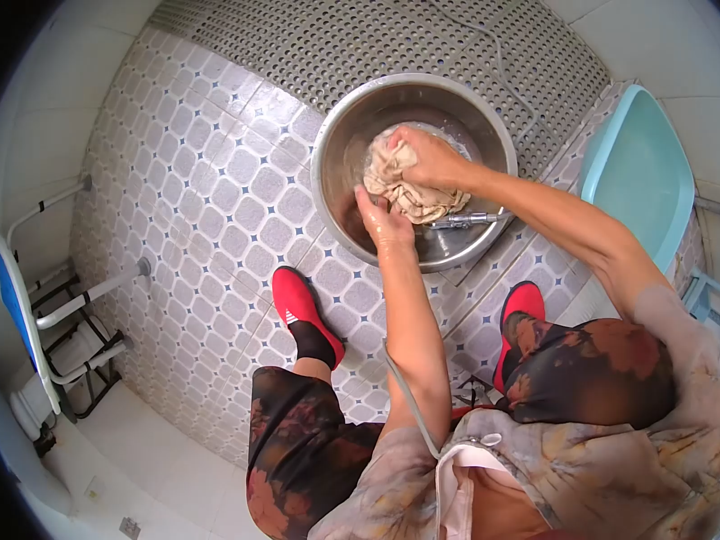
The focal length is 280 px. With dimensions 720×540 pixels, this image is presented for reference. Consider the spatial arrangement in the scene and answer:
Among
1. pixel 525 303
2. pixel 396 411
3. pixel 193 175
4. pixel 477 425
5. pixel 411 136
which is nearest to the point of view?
pixel 477 425

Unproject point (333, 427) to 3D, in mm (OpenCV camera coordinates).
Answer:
(-35, 182, 284)

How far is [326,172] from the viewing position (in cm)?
43.1

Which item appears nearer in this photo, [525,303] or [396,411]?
[396,411]

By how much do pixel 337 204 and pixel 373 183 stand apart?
0.077 m

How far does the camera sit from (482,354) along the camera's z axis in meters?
0.496

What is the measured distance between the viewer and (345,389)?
2.241ft

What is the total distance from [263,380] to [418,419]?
0.215m

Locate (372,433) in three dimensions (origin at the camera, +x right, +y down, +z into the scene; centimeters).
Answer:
(1.2, 20.2, 30.0)

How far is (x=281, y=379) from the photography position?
0.354m

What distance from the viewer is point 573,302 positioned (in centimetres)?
44.2

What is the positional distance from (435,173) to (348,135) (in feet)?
0.568

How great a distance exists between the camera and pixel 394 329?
0.367 meters

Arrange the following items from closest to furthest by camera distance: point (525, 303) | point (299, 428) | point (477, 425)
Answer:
point (477, 425) < point (299, 428) < point (525, 303)

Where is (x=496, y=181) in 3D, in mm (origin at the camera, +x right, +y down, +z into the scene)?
(166, -111, 298)

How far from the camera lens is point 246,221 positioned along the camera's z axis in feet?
1.813

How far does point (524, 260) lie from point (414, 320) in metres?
0.240

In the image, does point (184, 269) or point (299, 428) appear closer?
point (299, 428)

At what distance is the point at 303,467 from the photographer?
0.198 m

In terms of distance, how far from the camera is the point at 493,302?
17.91 inches

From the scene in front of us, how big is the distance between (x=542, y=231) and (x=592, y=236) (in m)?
0.067

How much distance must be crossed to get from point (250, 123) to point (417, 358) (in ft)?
1.725
